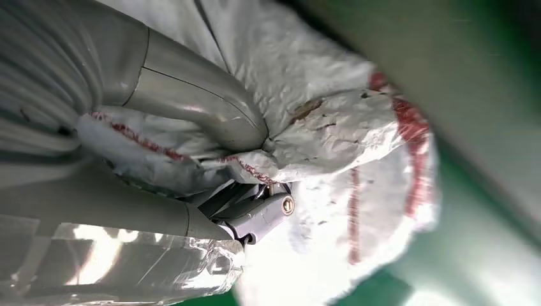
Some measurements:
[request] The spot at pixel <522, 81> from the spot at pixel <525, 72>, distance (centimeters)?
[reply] 0.6 cm
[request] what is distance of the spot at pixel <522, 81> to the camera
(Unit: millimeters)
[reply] 172 mm
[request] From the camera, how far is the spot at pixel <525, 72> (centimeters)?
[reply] 16.9 cm
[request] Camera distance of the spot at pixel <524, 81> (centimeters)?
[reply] 17.2 cm
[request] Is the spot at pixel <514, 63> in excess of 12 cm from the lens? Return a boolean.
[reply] true
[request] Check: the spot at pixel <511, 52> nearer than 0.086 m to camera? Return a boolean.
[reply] false
